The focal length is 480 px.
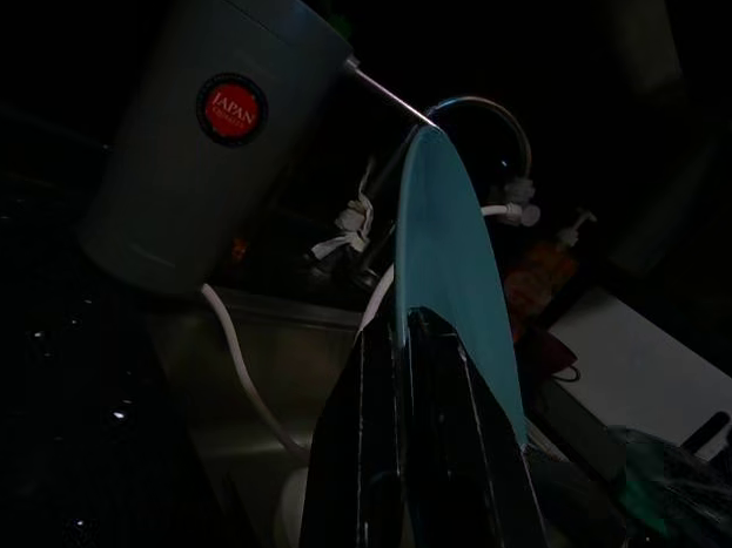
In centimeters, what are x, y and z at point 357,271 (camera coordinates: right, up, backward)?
(-1.1, 0.4, -65.0)

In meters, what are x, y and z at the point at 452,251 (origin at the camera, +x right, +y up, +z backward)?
(0.039, 0.010, -0.217)

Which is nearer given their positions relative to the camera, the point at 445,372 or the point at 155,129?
the point at 445,372

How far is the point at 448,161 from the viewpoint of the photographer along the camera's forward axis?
0.659 ft

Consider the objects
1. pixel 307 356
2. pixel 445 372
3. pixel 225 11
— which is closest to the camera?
pixel 445 372

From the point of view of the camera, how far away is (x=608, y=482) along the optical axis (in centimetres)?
66.6

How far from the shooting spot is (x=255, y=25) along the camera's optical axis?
30.3cm

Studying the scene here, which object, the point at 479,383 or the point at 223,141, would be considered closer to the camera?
the point at 479,383

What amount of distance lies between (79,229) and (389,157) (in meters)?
0.366

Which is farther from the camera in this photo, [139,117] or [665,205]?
[665,205]

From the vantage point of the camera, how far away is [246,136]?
0.335m

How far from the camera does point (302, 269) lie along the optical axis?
0.610 metres

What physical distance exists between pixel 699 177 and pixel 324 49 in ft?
2.558

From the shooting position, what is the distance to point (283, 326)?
0.547 m

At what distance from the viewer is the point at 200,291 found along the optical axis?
1.434ft

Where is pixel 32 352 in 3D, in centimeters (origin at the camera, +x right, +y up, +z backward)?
(-18.7, -4.4, -26.7)

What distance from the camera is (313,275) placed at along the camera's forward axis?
61.3cm

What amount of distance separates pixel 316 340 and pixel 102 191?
0.308 m

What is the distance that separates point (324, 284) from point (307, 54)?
33.7cm

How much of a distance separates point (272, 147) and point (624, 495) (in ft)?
2.051

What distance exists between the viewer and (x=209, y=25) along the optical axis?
30.3 centimetres

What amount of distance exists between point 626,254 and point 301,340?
63.2cm

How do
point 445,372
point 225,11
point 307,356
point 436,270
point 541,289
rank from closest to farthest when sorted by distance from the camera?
1. point 445,372
2. point 436,270
3. point 225,11
4. point 307,356
5. point 541,289
